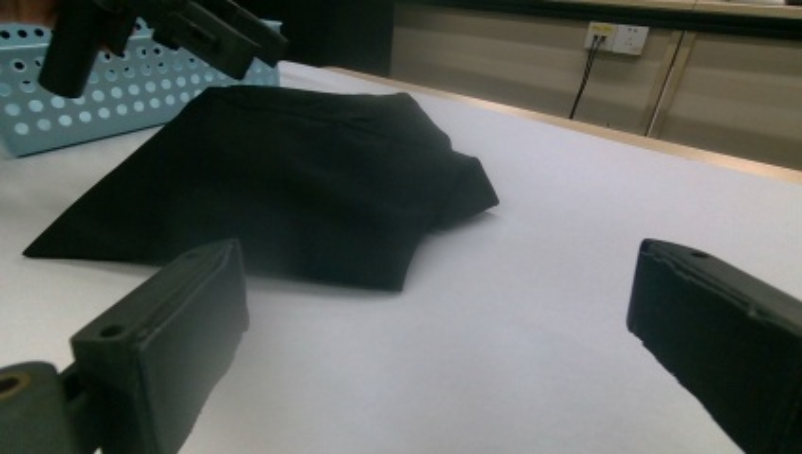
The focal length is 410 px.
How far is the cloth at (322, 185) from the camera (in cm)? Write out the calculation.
True size ≈ 23.9 cm
Edges: (120, 166), (497, 202)
Apparent size = √((497 - 120)² + (202 - 166)²) = 379 px
Depth = focal length · true size / apparent size = 410 · 23.9 / 379 = 25.9 cm
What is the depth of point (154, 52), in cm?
37.9
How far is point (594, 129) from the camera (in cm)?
49.2
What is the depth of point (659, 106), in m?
1.281
